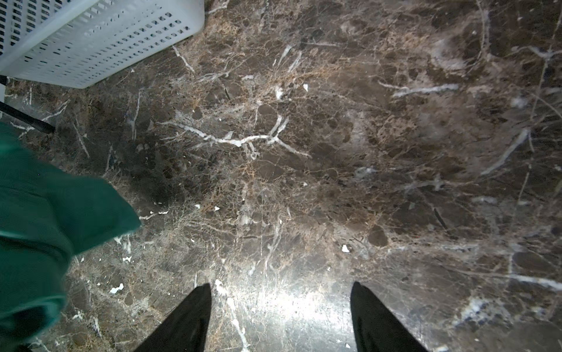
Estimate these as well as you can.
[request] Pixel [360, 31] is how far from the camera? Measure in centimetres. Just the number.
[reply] 19.5
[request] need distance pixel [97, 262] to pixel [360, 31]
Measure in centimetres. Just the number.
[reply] 47.6
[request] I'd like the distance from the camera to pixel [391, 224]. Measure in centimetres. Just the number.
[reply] 17.2
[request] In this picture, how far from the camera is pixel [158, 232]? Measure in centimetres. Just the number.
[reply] 27.5
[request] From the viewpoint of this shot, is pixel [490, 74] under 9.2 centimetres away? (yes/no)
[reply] no
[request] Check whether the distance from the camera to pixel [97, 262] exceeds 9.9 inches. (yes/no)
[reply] yes
